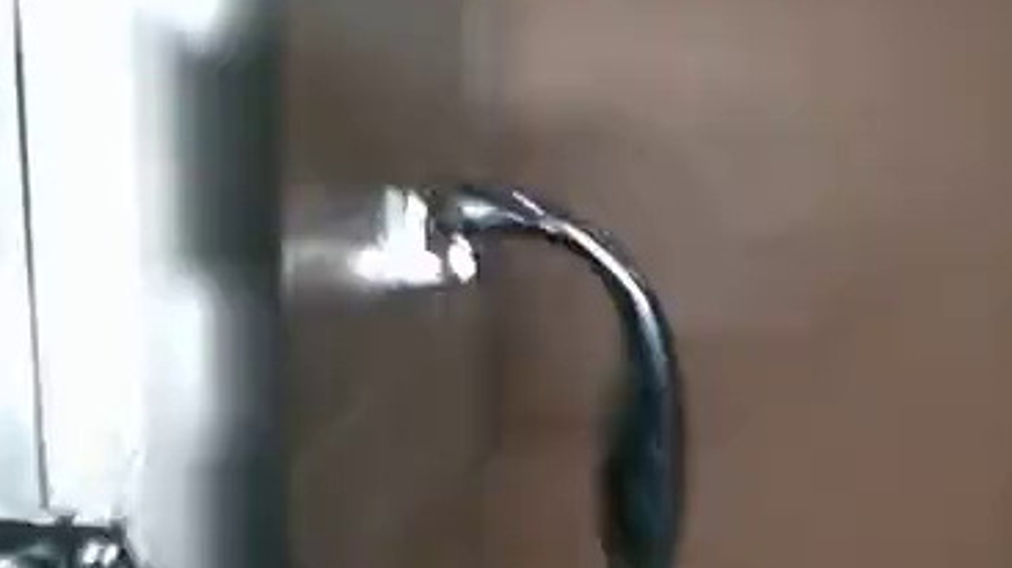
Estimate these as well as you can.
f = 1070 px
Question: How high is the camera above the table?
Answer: Around 41.1 centimetres

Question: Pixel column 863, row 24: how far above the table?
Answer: Around 0.0 centimetres

